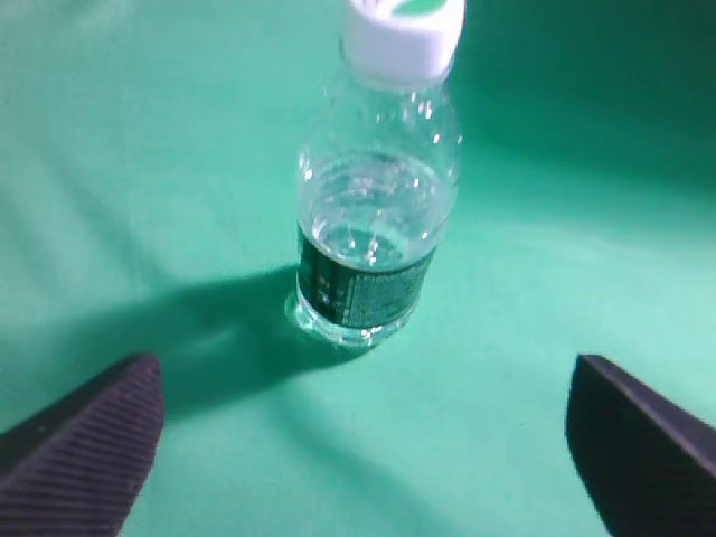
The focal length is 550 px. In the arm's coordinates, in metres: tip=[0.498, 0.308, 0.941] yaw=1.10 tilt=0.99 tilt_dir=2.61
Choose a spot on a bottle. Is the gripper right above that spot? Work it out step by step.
Bottle: at (378, 156)
Where the gripper would land: (330, 523)
Offset right in the picture ≈ 0.006 m
Offset up in the picture ≈ 0.094 m
Picture right, in the arm's axes = (cos(yaw), sin(yaw)) = (cos(1.10), sin(1.10)) = (0.454, 0.891)
Picture up, in the arm's axes = (-sin(yaw), cos(yaw)) = (-0.891, 0.454)
Move = offset right · picture right + offset up · picture up = 0.006 · (0.454, 0.891) + 0.094 · (-0.891, 0.454) = (-0.081, 0.048) m
New position = tip + move = (0.498, 0.308) + (-0.081, 0.048) = (0.417, 0.356) m
Length of the move = √((-0.081)² + 0.048²) = 0.094 m
Lined up (within 0.02 m)? 0.094 ≥ 0.02, so no
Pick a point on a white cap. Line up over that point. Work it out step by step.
White cap: at (401, 41)
Where the gripper would land: (330, 523)
Offset right in the picture ≈ 0.008 m
Offset up in the picture ≈ 0.103 m
Picture right, in the arm's axes = (cos(yaw), sin(yaw)) = (cos(1.10), sin(1.10)) = (0.454, 0.891)
Picture up, in the arm's axes = (-sin(yaw), cos(yaw)) = (-0.891, 0.454)
Move = offset right · picture right + offset up · picture up = 0.008 · (0.454, 0.891) + 0.103 · (-0.891, 0.454) = (-0.088, 0.054) m
New position = tip + move = (0.498, 0.308) + (-0.088, 0.054) = (0.410, 0.362) m
Length of the move = √((-0.088)² + 0.054²) = 0.103 m
Already lined up (within 0.02 m)? 0.103 ≥ 0.02, so no
